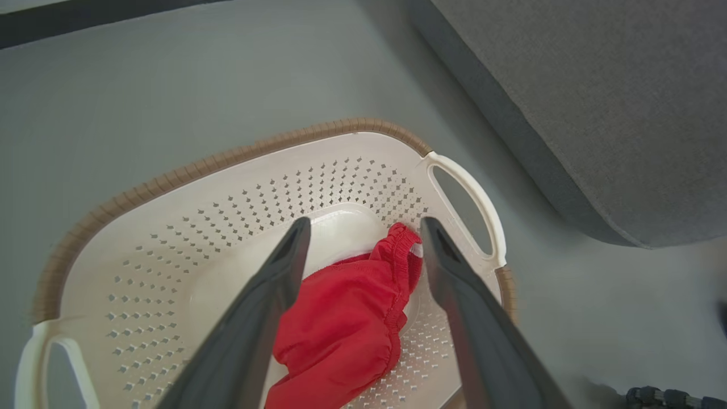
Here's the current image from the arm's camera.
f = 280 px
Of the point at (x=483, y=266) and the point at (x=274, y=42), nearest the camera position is the point at (x=483, y=266).
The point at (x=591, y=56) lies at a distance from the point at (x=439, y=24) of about 212 mm.
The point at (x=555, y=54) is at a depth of 292 mm.
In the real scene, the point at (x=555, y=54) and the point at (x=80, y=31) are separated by 604 mm, point to point.
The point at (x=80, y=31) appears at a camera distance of 335 mm.
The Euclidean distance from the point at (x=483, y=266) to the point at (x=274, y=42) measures 439 mm.
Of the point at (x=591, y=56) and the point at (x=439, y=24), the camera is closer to the point at (x=591, y=56).
